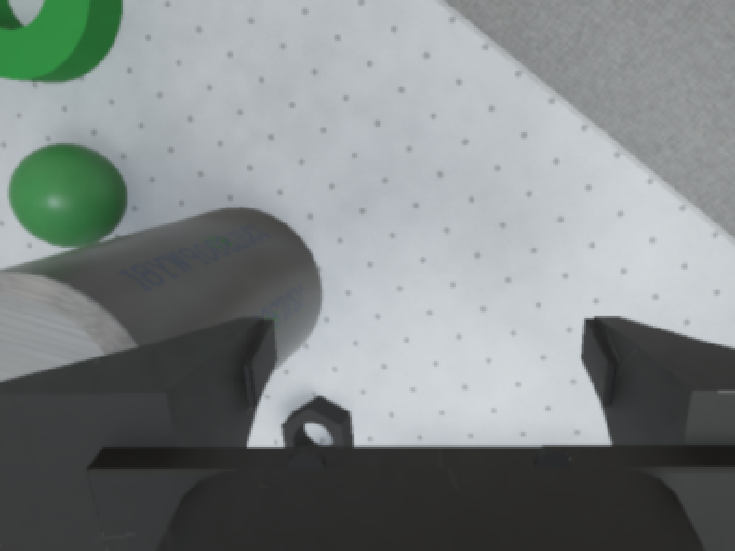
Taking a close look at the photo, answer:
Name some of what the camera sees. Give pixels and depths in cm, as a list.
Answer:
- ball (67, 194): 24.0 cm
- nut (322, 416): 26.0 cm
- can (106, 311): 14.9 cm

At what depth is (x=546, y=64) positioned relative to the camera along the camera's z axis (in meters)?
1.046

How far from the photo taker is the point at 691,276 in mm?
224

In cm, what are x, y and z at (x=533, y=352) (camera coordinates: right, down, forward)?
(6.5, 3.0, 24.6)

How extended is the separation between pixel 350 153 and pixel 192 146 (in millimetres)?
65

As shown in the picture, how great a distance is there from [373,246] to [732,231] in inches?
38.99

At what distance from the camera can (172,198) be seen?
0.885 ft

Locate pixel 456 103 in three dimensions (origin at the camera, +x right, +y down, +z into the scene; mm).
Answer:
(33, -63, 232)

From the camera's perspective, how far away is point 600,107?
3.408ft

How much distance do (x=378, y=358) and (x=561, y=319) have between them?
7.5 centimetres

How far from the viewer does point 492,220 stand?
23.8 centimetres

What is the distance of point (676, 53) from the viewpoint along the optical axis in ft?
3.249

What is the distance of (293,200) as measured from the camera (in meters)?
0.257

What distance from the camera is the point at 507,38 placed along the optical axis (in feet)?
3.454
